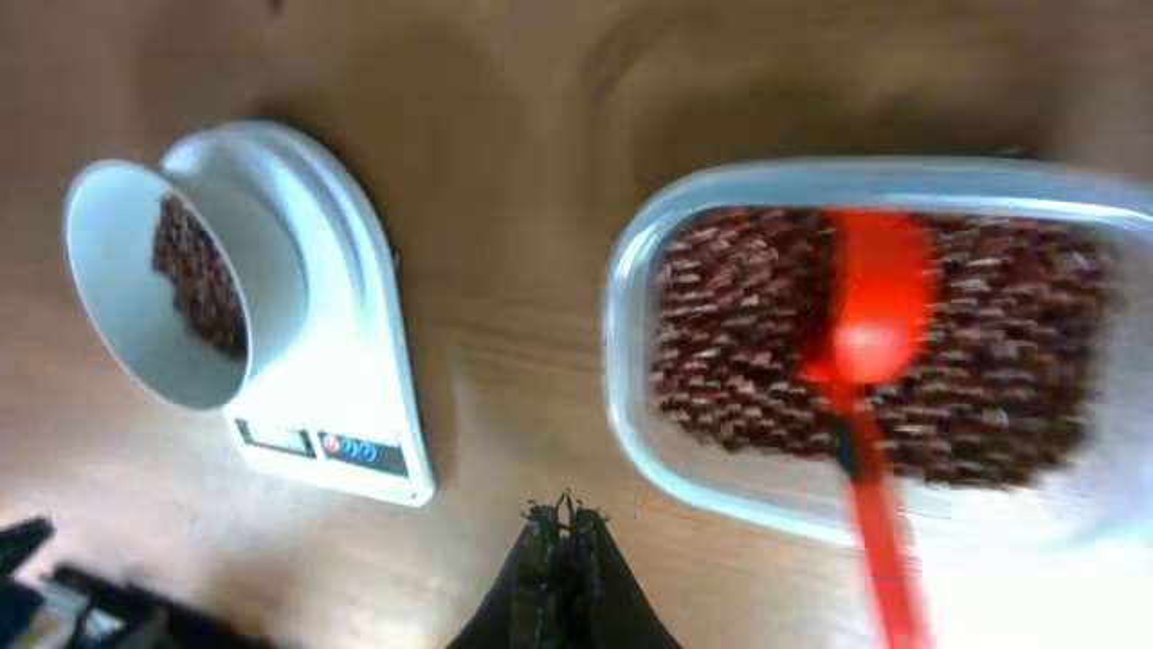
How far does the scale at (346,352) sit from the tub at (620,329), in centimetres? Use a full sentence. The actual distance between the tub and the scale is close to 17.5 centimetres.
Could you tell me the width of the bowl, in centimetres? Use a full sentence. A gripper closing on the bowl needs an opening of about 11.7 centimetres.
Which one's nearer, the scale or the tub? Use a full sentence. Of the scale and the tub, the camera is closer to the tub.
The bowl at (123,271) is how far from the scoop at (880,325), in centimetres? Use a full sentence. The actual distance between the scoop and the bowl is close to 35.3 centimetres.
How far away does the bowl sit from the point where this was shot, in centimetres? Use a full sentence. Looking through the camera, the bowl is about 30.3 centimetres away.
